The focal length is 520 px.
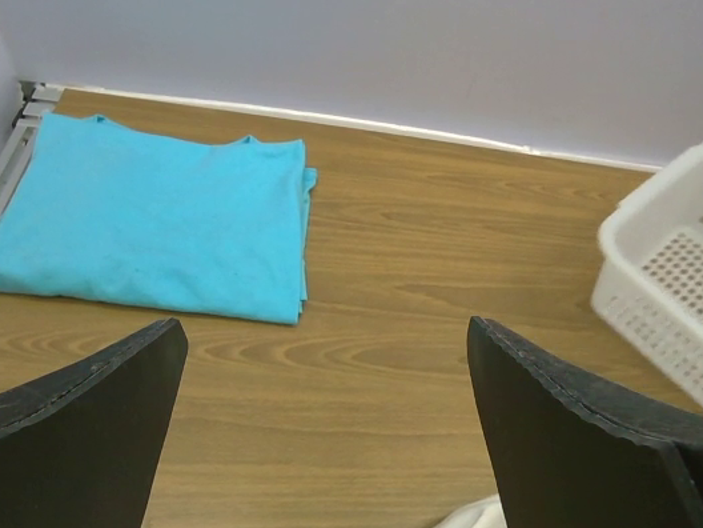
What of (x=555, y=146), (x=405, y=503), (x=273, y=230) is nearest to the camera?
(x=405, y=503)

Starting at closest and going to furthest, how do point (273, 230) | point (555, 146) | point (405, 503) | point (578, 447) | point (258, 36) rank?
1. point (578, 447)
2. point (405, 503)
3. point (273, 230)
4. point (258, 36)
5. point (555, 146)

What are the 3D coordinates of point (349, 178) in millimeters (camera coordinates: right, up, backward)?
(-2, 94, -573)

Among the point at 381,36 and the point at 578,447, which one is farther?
the point at 381,36

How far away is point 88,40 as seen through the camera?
1.812ft

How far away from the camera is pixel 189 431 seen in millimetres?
370

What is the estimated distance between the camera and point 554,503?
91 mm

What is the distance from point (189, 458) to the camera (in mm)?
359

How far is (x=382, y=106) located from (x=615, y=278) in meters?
0.332

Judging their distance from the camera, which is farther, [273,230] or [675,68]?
[675,68]

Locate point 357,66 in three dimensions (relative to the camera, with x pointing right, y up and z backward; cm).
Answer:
(0.7, 22.4, -59.4)

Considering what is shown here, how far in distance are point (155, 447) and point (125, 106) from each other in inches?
21.27

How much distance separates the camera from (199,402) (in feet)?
1.261

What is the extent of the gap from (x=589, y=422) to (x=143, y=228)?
428 mm

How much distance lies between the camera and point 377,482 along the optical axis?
376mm

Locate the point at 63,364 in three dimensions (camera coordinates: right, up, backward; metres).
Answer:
(-0.214, -0.074, -0.380)

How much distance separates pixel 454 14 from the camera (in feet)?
1.816

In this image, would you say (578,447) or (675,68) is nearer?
(578,447)

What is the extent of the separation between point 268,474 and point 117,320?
0.560ft

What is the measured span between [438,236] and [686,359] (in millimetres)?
249

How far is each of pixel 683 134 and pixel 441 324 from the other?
0.472m

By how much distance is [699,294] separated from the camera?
54.0cm

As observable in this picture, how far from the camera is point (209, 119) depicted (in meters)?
0.589
